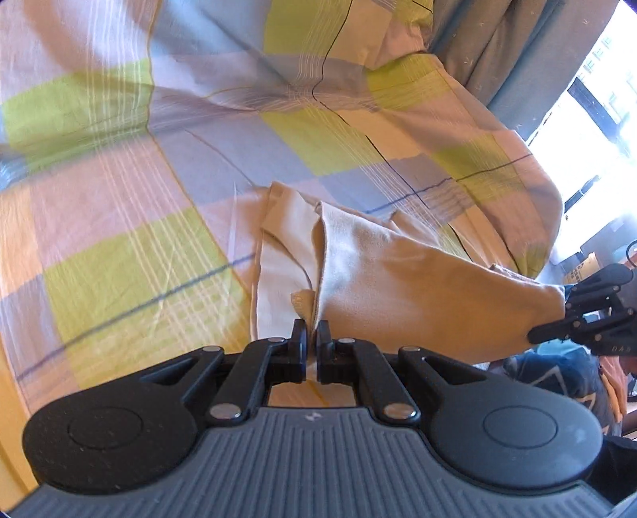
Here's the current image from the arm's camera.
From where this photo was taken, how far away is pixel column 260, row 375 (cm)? Roughly 8 cm
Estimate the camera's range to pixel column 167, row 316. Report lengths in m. Roughly 0.21 m
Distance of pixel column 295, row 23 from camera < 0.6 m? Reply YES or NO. YES
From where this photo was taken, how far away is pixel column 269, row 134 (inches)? Roughly 15 in
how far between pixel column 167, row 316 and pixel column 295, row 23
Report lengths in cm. Roughly 41 cm
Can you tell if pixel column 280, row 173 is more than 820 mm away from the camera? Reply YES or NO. NO
